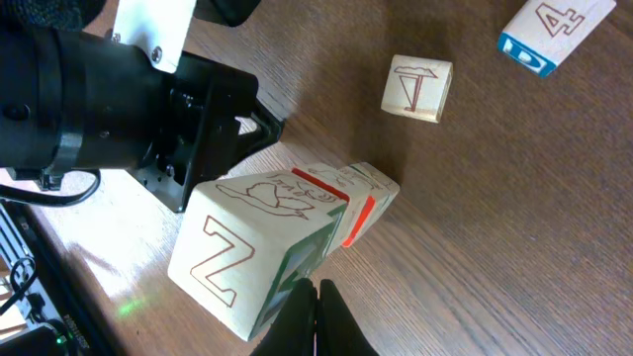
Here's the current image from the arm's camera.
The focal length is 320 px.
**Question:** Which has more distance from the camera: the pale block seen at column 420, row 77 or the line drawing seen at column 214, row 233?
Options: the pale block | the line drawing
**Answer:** the pale block

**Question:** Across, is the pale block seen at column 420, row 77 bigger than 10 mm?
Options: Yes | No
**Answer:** Yes

